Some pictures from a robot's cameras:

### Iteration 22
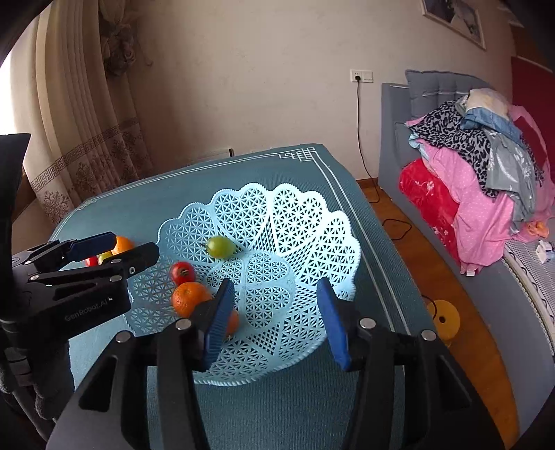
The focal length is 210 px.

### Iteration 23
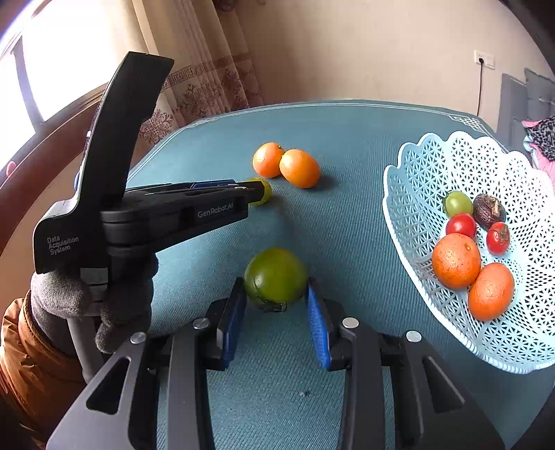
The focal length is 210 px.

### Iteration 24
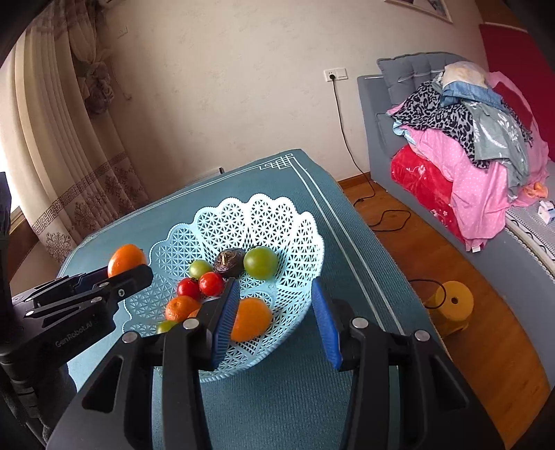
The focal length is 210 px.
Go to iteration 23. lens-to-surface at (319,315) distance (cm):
8.3
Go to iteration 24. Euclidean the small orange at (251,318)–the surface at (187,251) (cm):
14.7
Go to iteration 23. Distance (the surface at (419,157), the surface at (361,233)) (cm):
8.9
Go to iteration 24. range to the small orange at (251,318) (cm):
15.7
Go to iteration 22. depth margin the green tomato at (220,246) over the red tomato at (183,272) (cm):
3.2
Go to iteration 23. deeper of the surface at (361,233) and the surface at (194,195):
surface at (361,233)
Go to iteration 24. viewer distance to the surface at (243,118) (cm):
124.6
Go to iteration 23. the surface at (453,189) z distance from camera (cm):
15.0
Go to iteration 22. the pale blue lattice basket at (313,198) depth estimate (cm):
21.4
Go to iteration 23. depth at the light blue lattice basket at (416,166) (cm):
15.0
